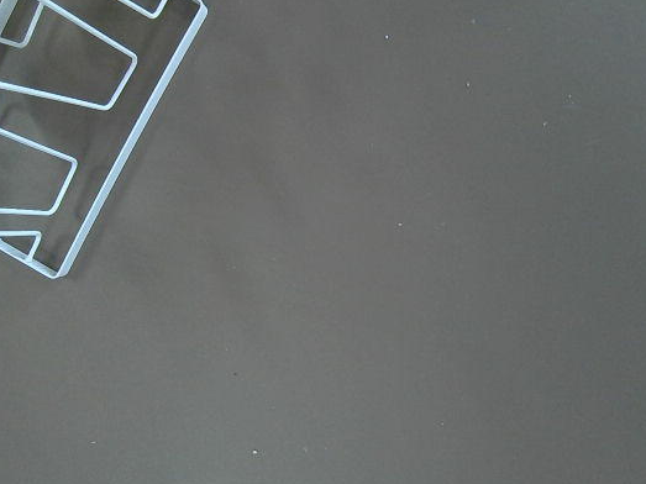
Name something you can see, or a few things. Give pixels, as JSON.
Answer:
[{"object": "white wire rack", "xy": [35, 131]}]

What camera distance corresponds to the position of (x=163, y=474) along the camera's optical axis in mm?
436

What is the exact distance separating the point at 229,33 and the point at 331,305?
0.209 m

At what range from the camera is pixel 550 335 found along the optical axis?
41.8cm

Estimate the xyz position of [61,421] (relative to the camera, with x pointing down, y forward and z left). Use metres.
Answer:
(0.139, 0.436, 0.202)

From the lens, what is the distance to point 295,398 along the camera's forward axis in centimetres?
42.8

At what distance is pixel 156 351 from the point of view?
429mm

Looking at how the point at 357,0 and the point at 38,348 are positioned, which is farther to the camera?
the point at 38,348

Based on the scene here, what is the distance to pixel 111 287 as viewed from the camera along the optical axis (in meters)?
0.426

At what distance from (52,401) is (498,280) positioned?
1.140 ft

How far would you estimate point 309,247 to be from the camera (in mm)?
419

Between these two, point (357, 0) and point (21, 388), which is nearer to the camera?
point (357, 0)

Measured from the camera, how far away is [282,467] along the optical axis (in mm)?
432

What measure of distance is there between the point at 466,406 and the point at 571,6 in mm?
291

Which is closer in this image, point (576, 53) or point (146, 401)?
point (576, 53)

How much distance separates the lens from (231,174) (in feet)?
1.367

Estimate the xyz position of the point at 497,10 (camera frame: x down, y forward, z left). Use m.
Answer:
(-0.160, 0.401, -0.120)
